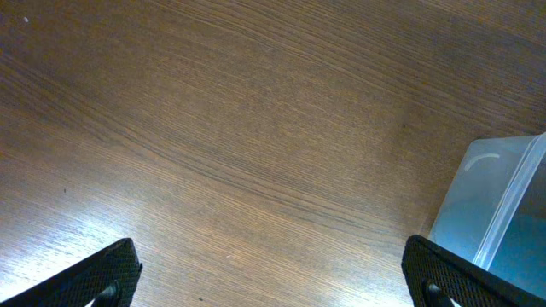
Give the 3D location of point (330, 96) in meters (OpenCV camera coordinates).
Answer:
(0.064, -0.064, 0.310)

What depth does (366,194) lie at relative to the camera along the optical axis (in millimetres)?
316

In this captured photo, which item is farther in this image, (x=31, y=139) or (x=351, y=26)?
(x=31, y=139)

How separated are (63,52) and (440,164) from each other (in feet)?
1.48

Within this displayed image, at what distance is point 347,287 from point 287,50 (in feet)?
0.93

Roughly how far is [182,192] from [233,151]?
0.08 metres

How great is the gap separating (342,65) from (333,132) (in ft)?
0.25

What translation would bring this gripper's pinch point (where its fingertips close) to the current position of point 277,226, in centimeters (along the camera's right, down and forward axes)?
(0.6, 5.1, 22.7)

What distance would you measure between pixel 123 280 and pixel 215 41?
0.923 ft

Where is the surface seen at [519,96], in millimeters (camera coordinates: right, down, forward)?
(272, -63, 302)

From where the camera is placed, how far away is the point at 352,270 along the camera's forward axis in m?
0.32

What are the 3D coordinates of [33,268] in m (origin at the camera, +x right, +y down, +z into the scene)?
(-0.295, 0.141, 0.338)

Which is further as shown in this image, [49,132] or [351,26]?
[49,132]

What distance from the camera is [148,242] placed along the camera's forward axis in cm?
33.0

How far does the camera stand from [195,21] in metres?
0.31

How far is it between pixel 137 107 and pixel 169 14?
11.2 centimetres

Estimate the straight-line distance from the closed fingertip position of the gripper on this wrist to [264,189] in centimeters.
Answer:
22.5

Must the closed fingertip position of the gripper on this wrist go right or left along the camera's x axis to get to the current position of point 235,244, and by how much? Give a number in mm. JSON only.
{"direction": "left", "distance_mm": 43}

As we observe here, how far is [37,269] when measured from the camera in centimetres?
33.8

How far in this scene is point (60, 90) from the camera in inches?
12.69

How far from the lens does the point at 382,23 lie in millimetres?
303

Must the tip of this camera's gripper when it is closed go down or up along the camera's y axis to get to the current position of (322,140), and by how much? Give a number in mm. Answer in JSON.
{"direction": "up", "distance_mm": 49}

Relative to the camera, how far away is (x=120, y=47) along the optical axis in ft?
1.04

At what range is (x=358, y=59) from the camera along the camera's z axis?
0.31 metres

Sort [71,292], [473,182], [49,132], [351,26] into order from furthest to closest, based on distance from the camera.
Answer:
[49,132]
[351,26]
[473,182]
[71,292]

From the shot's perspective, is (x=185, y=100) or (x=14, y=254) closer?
(x=185, y=100)

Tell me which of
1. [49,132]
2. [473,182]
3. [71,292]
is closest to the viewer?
[71,292]
